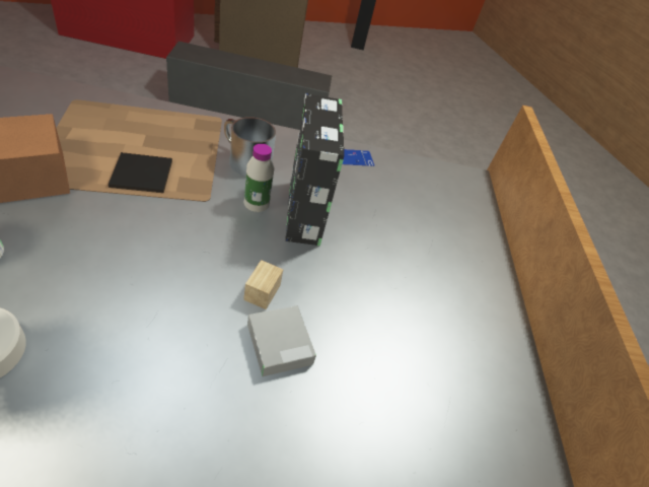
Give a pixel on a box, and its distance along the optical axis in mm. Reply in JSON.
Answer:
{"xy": [314, 168], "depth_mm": 676}

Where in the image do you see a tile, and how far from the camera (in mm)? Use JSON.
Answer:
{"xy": [141, 172], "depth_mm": 823}

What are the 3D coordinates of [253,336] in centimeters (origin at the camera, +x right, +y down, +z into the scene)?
(-9.9, 12.8, 63.4)

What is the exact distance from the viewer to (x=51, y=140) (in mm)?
724

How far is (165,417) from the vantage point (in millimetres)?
554

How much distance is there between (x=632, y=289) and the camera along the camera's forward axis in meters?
2.004

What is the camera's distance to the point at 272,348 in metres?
0.615

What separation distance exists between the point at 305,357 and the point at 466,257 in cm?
39.2

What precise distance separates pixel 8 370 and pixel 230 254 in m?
0.329

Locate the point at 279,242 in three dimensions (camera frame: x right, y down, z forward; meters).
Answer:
(-0.077, -0.001, 0.784)

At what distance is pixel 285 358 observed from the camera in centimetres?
60.8

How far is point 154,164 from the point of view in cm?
84.4

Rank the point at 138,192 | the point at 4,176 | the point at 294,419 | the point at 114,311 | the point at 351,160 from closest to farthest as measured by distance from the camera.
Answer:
1. the point at 294,419
2. the point at 114,311
3. the point at 4,176
4. the point at 138,192
5. the point at 351,160

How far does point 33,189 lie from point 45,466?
43.5cm

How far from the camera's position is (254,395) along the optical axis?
23.37 inches

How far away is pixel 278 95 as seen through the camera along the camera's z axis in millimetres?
2172

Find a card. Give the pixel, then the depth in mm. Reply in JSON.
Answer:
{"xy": [358, 157], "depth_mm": 998}

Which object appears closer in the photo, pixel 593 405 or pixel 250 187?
pixel 593 405

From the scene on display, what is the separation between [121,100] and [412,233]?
672 millimetres

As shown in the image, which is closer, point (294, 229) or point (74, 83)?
point (294, 229)
